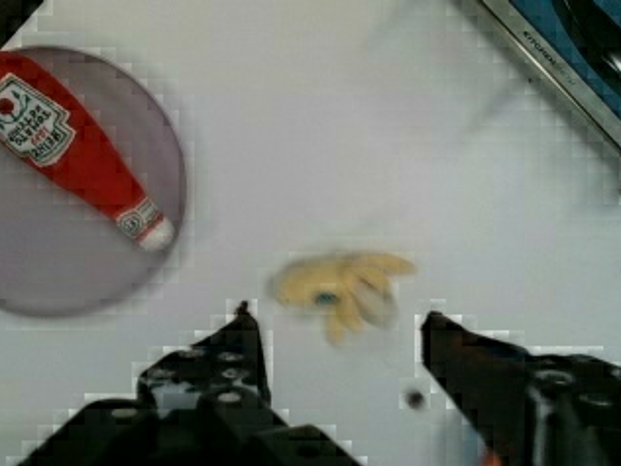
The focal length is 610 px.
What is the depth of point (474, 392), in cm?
15.0
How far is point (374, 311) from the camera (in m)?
0.553
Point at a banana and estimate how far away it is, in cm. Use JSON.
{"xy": [342, 284], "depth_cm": 55.1}
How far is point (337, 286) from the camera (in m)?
0.550
